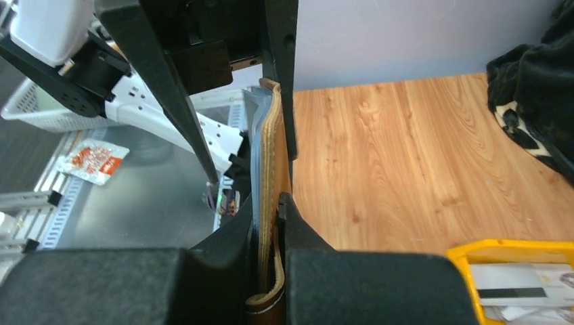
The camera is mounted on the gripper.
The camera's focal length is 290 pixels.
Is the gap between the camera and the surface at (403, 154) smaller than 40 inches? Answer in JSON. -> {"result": true}
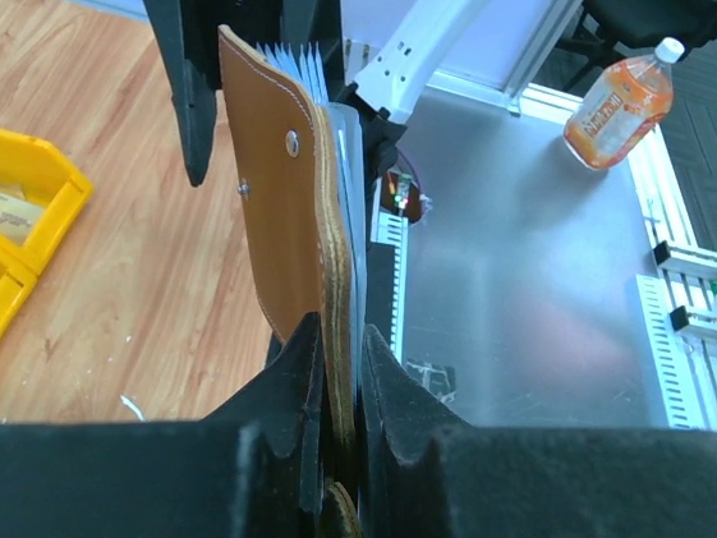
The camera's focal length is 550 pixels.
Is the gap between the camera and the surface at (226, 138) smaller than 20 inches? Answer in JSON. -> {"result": false}
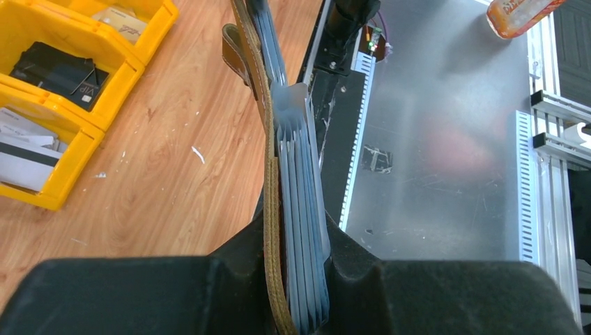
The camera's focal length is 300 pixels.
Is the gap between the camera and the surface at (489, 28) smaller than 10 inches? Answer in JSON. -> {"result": false}
